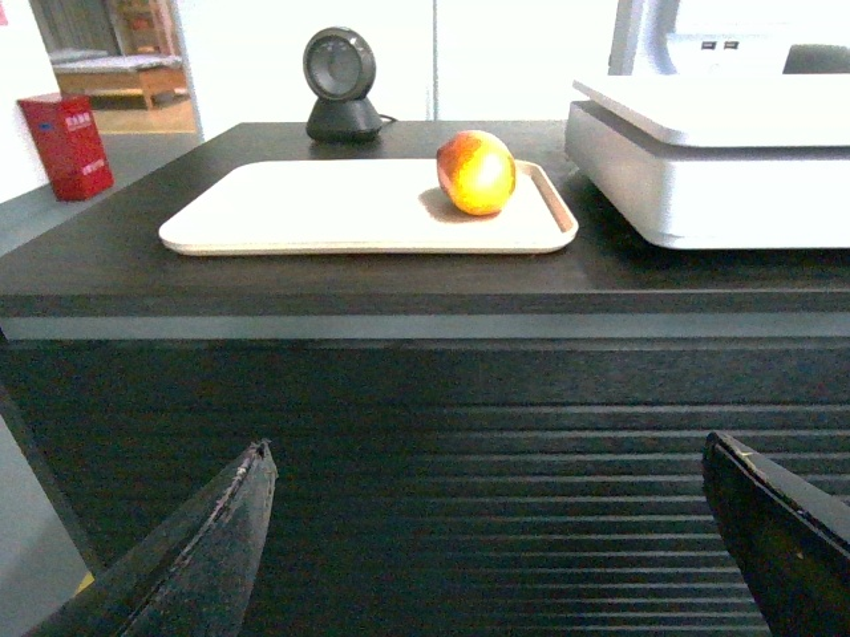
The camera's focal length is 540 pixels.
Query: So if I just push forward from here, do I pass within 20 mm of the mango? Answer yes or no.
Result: No.
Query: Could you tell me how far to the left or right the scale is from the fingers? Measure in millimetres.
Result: 158 right
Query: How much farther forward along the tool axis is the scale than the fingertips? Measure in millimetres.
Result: 237
